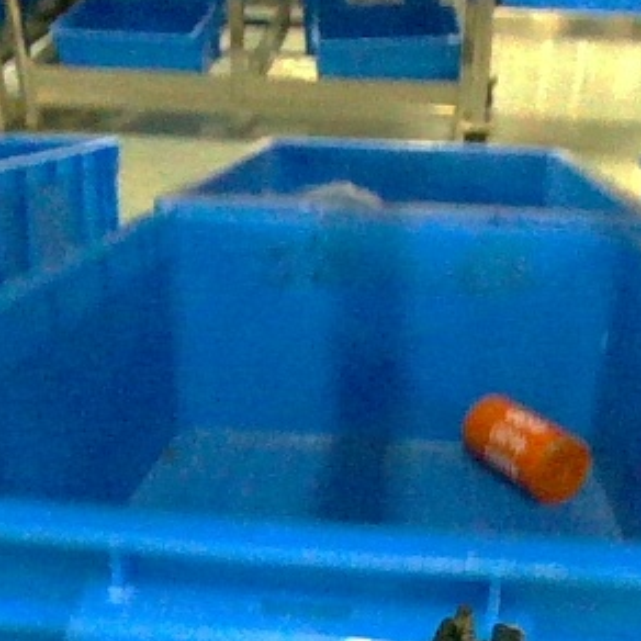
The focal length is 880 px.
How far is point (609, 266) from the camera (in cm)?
56.7
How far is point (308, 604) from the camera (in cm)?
19.5
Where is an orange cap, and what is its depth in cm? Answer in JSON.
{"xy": [525, 448], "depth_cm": 54.5}
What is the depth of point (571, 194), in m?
0.847
